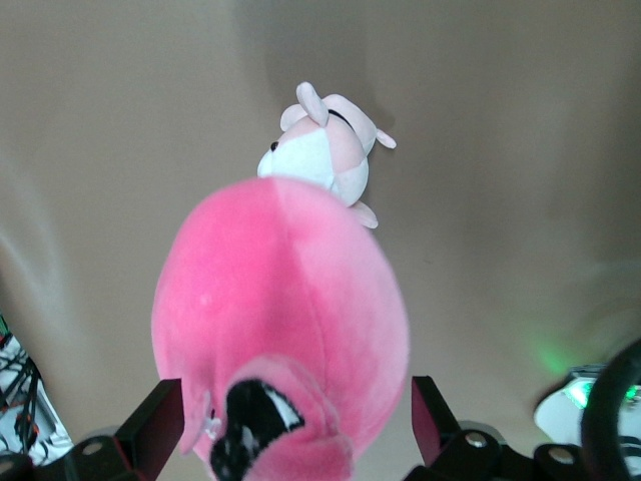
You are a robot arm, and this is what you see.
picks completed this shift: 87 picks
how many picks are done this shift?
87 picks
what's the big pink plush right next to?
It's right next to a smaller white and pale pink plush.
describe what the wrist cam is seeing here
A big pink plush sits between the gripper's dark fingers, with a smaller white and pale pink plush just beyond it on a plain beige surface, and some wiring and a green light near the edges.
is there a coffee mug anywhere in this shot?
No, no mug visible.
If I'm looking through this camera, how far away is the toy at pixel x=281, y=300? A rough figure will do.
16 centimeters
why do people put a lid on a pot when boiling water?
The lid traps heat and steam, so the water boils faster.
